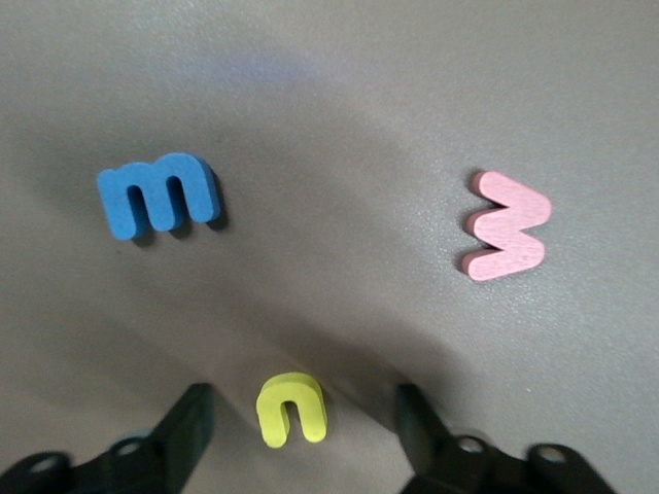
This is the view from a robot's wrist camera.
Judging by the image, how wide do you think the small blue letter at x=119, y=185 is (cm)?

Around 2.1 centimetres

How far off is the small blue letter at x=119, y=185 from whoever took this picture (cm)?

Around 13.0 centimetres

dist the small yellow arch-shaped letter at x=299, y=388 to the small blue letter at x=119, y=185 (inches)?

Around 3.6 inches

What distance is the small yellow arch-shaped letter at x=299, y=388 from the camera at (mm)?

Around 138 millimetres

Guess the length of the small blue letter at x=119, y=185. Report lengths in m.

Around 0.037 metres

